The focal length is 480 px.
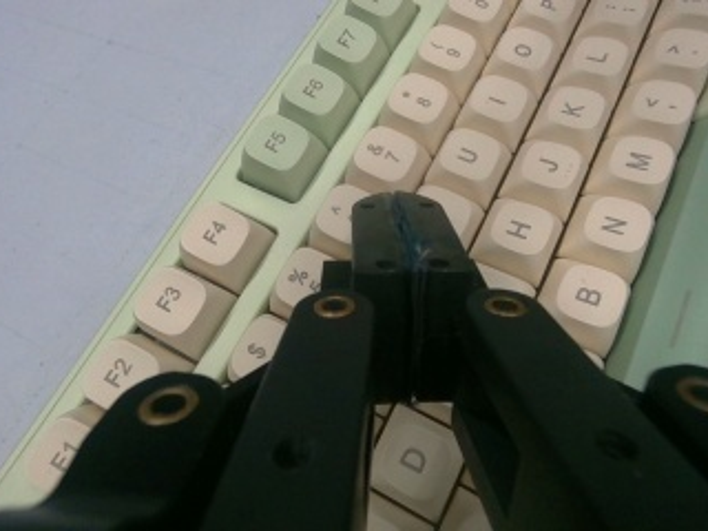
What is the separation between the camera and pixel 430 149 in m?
0.124

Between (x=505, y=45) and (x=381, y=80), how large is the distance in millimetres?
36

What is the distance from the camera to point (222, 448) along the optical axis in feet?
0.194

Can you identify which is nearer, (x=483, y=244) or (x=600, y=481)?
(x=600, y=481)

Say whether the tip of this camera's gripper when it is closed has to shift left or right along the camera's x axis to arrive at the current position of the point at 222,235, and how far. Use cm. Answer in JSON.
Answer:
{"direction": "left", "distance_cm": 3.9}

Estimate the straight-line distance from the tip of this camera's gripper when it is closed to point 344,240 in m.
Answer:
0.012

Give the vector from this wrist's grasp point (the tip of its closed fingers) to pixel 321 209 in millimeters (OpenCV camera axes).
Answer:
(-16, -9, 9)

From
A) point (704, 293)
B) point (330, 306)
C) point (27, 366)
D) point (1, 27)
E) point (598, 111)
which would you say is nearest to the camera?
point (330, 306)

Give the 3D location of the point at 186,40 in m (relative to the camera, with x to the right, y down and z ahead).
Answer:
(-0.071, -0.096, 0.207)

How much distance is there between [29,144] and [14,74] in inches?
1.86

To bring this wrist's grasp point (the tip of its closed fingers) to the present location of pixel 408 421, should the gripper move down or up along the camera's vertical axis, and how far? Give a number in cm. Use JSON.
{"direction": "down", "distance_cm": 3.7}

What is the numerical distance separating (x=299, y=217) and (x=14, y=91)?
17.5 cm

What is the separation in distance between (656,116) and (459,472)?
0.321ft

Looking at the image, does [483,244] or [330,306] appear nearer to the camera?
[330,306]

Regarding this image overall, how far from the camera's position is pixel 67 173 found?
0.618ft

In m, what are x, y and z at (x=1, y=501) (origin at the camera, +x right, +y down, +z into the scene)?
(-0.075, 0.050, 0.104)

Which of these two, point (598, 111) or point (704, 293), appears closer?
point (704, 293)

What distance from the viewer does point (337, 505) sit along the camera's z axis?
4.3cm

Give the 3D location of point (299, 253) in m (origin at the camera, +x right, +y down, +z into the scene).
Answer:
(-0.013, -0.003, 0.113)

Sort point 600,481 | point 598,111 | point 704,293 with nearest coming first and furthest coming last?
point 600,481, point 704,293, point 598,111

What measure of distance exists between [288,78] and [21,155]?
13.2 cm

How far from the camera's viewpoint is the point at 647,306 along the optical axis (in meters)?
0.101

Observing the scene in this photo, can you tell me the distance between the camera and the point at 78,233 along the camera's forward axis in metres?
0.175

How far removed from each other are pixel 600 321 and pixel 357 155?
0.224ft

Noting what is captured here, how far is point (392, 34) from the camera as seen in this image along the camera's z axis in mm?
140

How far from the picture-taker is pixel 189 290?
112mm

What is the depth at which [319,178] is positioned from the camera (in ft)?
0.418
